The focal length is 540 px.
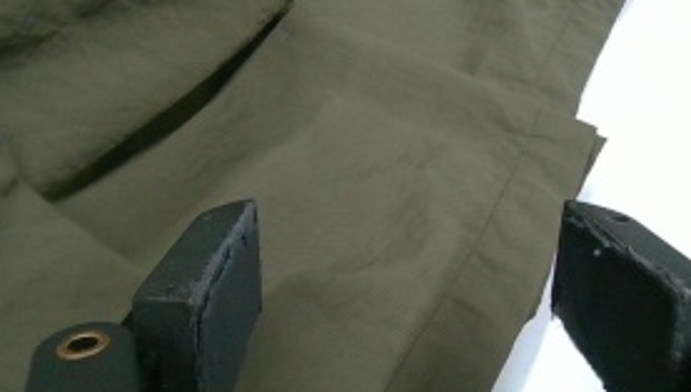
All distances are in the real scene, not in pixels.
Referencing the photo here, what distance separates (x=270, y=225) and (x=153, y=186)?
1.65 inches

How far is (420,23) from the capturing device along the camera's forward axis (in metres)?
0.226

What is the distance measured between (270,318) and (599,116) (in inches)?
5.81

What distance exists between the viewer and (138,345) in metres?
0.069

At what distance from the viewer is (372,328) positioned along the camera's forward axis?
0.487 ft

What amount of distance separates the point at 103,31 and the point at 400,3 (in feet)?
0.395

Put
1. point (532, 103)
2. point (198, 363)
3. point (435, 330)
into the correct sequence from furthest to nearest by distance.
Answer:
point (532, 103)
point (435, 330)
point (198, 363)

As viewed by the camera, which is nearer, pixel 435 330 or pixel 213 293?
pixel 213 293

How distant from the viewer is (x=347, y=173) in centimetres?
18.1

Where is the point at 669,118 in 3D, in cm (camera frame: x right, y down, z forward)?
(12.9, -3.1, 21.0)

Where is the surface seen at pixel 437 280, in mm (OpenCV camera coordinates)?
(27, 25, 158)

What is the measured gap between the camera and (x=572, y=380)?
146 millimetres

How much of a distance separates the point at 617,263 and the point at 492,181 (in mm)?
103

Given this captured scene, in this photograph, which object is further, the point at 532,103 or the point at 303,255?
the point at 532,103

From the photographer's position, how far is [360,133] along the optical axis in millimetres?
191

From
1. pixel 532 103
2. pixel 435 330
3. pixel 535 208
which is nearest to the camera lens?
pixel 435 330

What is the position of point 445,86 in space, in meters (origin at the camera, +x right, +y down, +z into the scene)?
(0.038, -0.041, 0.202)

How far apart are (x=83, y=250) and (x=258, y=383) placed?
0.061 meters

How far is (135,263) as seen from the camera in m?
0.162

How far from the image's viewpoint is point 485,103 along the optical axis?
19.9 cm

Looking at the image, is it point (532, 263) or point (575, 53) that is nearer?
point (532, 263)

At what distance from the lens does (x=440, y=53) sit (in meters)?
0.216

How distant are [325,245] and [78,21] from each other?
103mm
